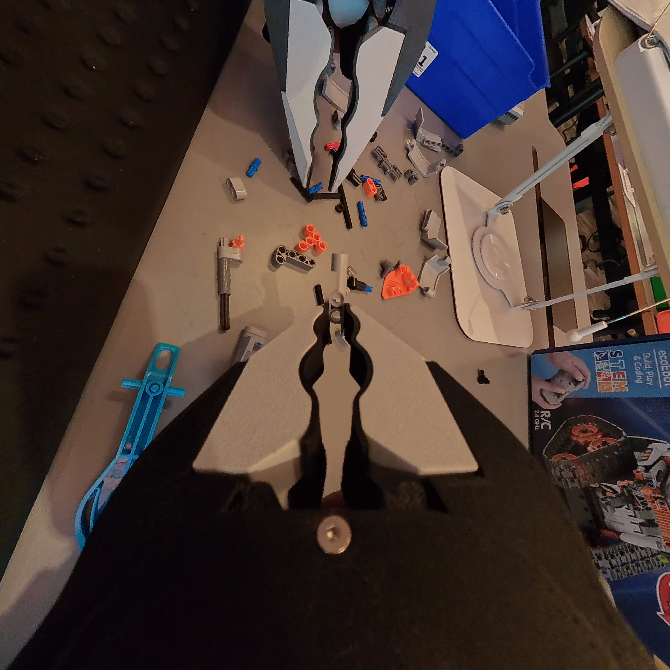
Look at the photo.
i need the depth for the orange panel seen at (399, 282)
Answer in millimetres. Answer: roughly 279 mm
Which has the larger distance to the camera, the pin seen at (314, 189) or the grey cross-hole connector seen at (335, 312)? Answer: the pin
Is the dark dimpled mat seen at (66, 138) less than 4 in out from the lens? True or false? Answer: false
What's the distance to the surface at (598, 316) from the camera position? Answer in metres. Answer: roughly 2.132 m
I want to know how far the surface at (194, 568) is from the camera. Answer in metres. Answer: roughly 0.046 m
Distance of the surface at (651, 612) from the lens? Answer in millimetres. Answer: roughly 231 mm
